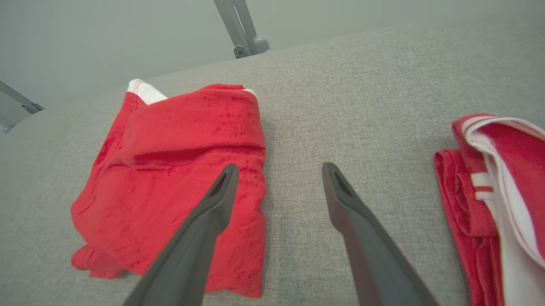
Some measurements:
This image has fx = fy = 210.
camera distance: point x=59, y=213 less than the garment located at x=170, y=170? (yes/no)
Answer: no
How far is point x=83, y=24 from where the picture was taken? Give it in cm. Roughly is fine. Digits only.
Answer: 57
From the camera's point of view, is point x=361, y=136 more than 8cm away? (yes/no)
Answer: yes
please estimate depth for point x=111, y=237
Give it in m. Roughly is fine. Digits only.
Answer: 0.15
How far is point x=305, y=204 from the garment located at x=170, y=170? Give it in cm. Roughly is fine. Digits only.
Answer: 11
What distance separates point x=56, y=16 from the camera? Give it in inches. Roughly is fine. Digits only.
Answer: 22
